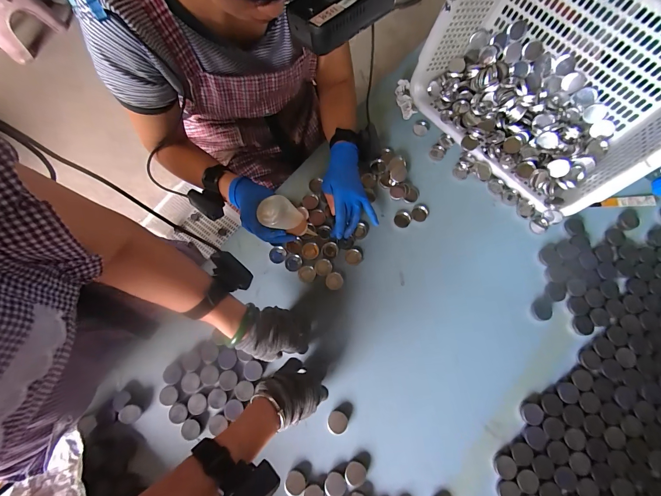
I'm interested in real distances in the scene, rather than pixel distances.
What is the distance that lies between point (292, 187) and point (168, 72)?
0.916 ft

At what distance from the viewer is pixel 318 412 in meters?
0.519

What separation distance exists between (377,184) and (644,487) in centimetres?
67.3

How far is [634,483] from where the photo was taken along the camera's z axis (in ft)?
1.569

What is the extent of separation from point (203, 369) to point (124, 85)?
1.542 feet

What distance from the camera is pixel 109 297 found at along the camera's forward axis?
429 millimetres

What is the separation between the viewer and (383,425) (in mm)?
511

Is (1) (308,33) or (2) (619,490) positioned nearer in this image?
(1) (308,33)

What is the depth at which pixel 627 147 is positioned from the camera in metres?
0.531

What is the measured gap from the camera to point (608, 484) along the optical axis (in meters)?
0.474

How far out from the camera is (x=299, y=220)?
18.80 inches

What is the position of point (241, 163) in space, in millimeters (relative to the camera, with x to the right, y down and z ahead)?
(-208, -197, 697)

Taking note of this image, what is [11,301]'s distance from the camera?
0.207 meters

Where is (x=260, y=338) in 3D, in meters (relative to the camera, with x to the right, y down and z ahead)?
(-0.106, 0.137, 0.448)

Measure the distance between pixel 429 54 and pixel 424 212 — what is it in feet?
1.045

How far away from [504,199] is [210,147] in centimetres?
67.2

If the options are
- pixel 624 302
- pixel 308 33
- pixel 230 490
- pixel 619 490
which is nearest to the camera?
pixel 308 33

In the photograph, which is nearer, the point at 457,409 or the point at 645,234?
the point at 457,409

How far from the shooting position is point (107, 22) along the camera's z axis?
37.1 cm

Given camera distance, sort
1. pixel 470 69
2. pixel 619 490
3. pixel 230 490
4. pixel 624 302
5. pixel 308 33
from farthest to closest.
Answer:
pixel 470 69
pixel 624 302
pixel 619 490
pixel 230 490
pixel 308 33

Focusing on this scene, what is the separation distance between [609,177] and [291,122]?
0.636m

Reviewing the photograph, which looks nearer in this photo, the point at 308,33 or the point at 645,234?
the point at 308,33

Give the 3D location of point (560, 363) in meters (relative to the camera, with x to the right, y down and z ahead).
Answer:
(0.406, 0.205, 0.526)
